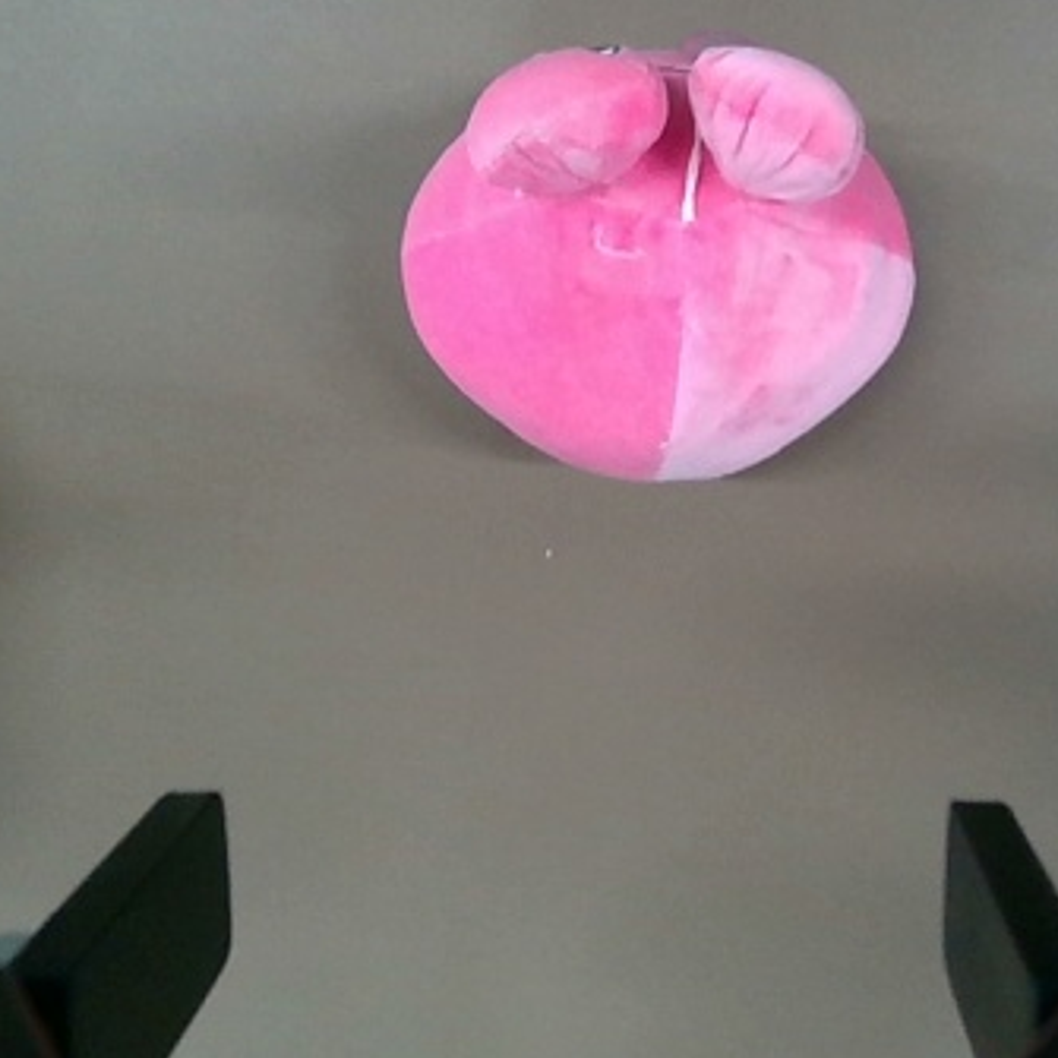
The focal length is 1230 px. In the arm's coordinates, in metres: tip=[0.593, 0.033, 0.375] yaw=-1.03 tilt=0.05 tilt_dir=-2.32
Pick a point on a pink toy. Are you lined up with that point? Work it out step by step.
Pink toy: at (658, 288)
Going straight down, the gripper lands at: (631, 444)
Offset right in the image ≈ 0.010 m
Offset up in the image ≈ 0.054 m
Image right, in the arm's axes = (cos(yaw), sin(yaw)) = (cos(-1.03), sin(-1.03)) = (0.515, -0.857)
Image up, in the arm's axes = (-sin(yaw), cos(yaw)) = (0.857, 0.515)
Move = offset right * image right + offset up * image up = 0.010 * (0.515, -0.857) + 0.054 * (0.857, 0.515) = (0.051, 0.019) m
Goal = tip + move = (0.593, 0.033) + (0.051, 0.019) = (0.644, 0.052) m
Length of the move = sqrt(0.051^2 + 0.019^2) = 0.054 m
Lined up (within 0.02 m)? 0.054 >= 0.02, so no
